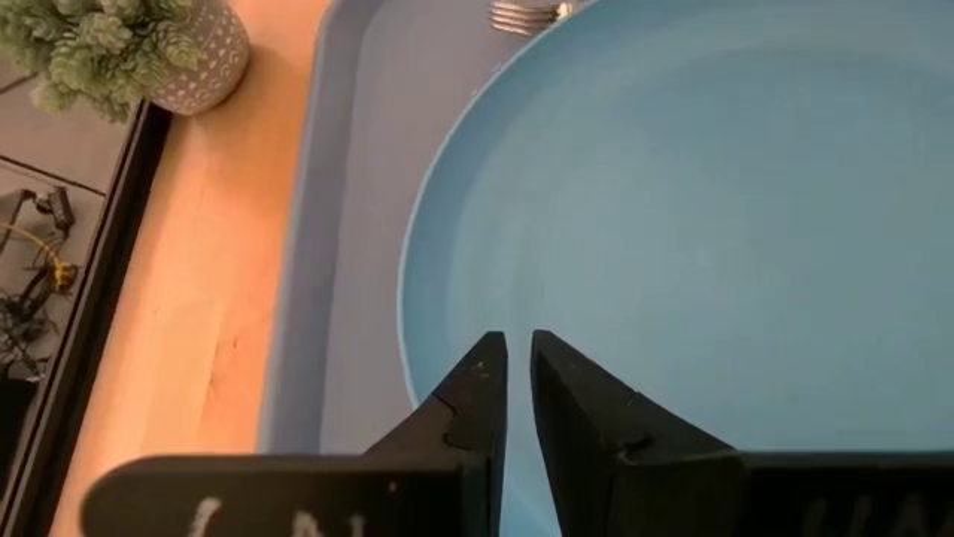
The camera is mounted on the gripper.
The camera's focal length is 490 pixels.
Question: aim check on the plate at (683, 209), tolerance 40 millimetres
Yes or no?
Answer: no

